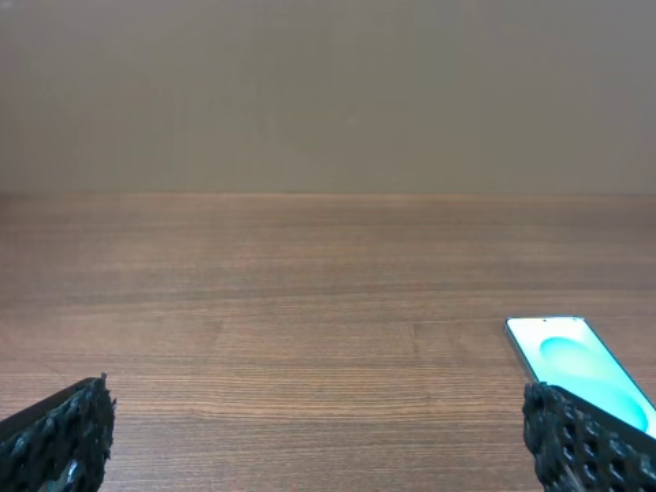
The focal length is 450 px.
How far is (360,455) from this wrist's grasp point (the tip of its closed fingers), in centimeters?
20.6

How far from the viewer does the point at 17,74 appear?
556 millimetres

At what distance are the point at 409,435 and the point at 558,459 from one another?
21.8cm

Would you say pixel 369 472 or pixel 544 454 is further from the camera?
pixel 369 472

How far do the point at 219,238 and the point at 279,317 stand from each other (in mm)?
168

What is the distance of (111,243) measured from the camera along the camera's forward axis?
20.02 inches

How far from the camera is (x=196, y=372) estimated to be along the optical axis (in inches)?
13.20

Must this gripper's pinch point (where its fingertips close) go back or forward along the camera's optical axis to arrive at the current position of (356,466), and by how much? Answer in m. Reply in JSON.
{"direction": "forward", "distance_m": 0.174}

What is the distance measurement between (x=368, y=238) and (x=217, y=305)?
0.646 ft

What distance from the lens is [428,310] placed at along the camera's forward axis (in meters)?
0.404

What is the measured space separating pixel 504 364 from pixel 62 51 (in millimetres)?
606

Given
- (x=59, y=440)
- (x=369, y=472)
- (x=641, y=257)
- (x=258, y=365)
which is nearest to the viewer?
(x=59, y=440)

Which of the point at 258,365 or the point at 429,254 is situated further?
the point at 429,254

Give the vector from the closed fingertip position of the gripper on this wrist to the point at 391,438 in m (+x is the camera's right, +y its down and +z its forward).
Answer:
(0.042, 0.091, 0.192)

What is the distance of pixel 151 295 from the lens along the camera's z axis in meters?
0.421

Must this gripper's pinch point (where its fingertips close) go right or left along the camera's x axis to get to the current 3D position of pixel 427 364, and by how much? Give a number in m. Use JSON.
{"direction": "right", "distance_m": 0.078}

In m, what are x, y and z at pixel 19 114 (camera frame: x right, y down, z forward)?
(-0.408, -0.175, 0.580)

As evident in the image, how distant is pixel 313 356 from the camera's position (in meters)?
0.352

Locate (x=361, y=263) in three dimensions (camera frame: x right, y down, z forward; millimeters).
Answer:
(36, 18, 475)

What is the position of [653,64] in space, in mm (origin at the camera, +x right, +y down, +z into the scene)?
(407, -226, 548)

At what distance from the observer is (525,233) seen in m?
0.536

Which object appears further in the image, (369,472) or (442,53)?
(442,53)

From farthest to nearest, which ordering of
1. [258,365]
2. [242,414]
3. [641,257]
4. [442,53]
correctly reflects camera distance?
[442,53], [641,257], [258,365], [242,414]

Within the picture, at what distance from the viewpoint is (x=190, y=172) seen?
62.1cm

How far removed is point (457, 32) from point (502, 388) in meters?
0.418

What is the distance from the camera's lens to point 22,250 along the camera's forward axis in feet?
1.626

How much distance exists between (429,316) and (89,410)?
0.340 m
